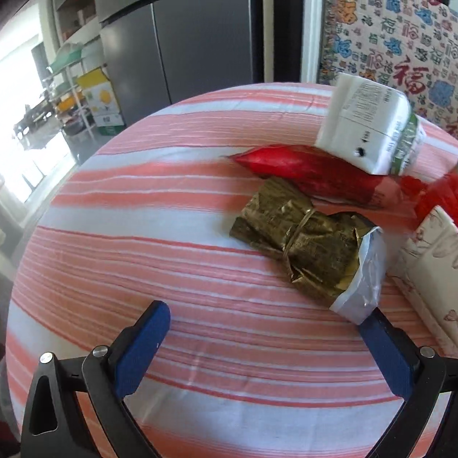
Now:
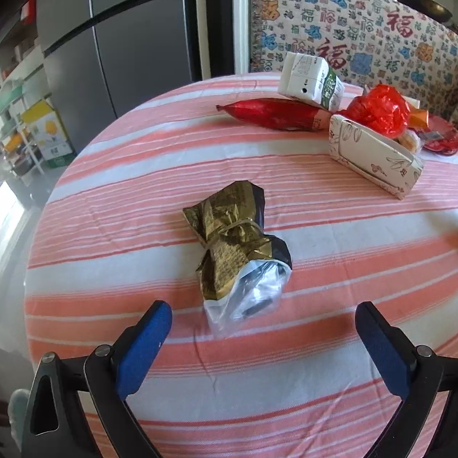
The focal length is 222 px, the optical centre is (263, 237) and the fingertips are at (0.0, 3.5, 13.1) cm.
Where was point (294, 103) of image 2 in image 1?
[344, 165]
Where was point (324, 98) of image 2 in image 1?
[395, 162]
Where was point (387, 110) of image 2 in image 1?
out of view
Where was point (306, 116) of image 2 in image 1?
[361, 186]
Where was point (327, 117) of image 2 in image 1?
[395, 191]
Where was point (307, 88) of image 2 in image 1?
[367, 149]
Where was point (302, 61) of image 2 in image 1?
[364, 94]
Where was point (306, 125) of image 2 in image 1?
[360, 198]
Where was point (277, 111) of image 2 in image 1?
[317, 172]
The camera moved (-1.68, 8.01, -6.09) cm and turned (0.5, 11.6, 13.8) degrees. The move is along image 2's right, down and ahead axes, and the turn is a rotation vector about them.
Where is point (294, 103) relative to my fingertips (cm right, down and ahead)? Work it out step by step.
In image 1: (344, 165)
Lens distortion: too large to triangulate
Estimated depth ≈ 19.2 cm
Right of the camera ≈ 3.1 cm
Down from the camera ≈ -13.3 cm
From the fingertips = (right, down, depth) - fingertips = (3.1, -13.3, 19.2) - (0.0, 3.5, 13.1) = (3.1, -16.8, 6.1) cm
Is that point where the fingertips would close? no
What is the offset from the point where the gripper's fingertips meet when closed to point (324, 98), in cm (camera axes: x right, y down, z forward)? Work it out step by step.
In image 1: (395, 162)
Lens distortion: too large to triangulate
Estimated depth ≈ 17.7 cm
Right of the camera ≈ 5.9 cm
Down from the camera ≈ -13.2 cm
From the fingertips = (right, down, depth) - fingertips = (5.9, -13.2, 17.7) - (0.0, 3.5, 13.1) = (5.9, -16.7, 4.6) cm
Is that point where the fingertips would close? no
